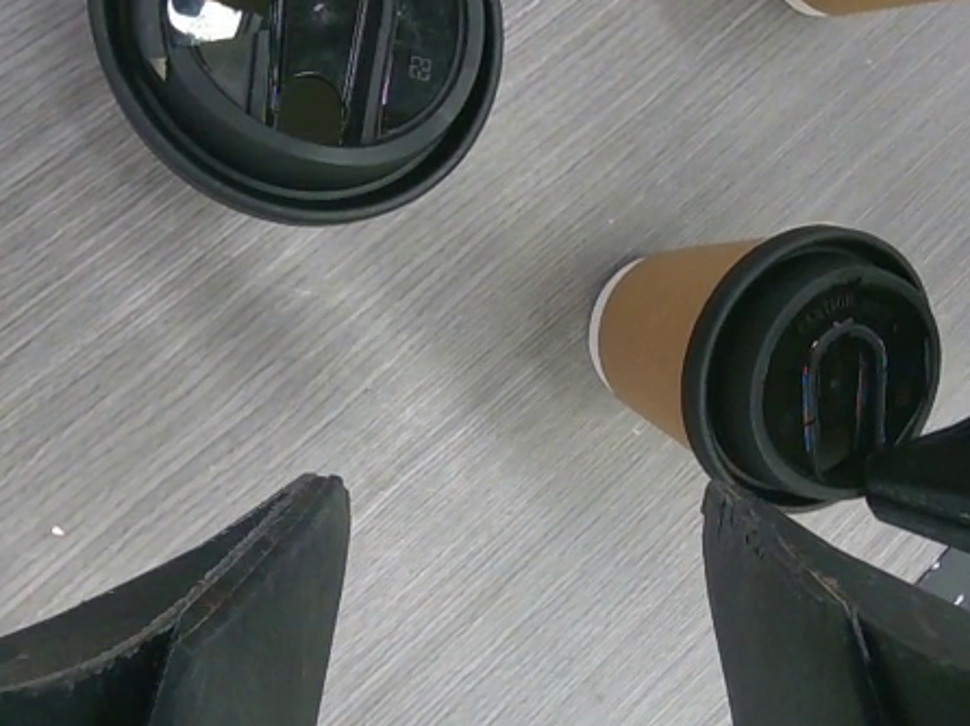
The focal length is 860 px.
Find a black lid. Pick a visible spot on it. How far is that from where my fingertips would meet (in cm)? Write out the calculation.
Where the fingertips would meet: pixel (522, 494), depth ≈ 14.9 cm
Black lid: pixel (294, 24), depth ≈ 17.7 cm
Ahead = object depth − fingertip depth = 17.7 − 14.9 = 2.8 cm
Right of the fingertips ≈ -4.8 cm
Down from the fingertips ≈ -9.4 cm
Straight-line distance = √(ahead² + right² + down²) = √(2.8² + (-4.8)² + (-9.4)²) = 10.9 cm
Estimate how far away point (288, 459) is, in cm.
29.2
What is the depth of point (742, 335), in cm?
24.5
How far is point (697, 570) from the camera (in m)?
0.373
